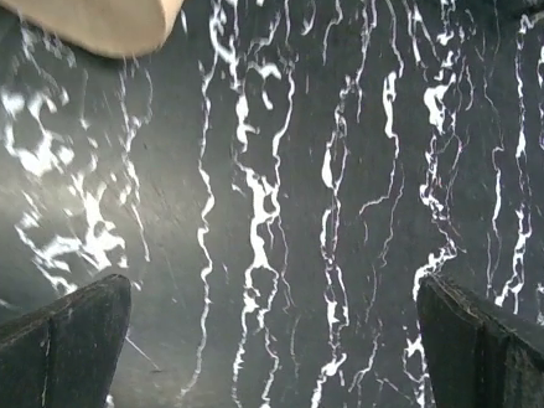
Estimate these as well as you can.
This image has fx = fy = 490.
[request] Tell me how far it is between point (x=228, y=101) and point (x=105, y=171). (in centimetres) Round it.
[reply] 9
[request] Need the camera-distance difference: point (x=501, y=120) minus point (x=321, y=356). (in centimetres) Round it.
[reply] 12
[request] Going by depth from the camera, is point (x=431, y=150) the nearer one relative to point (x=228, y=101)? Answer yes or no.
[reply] no
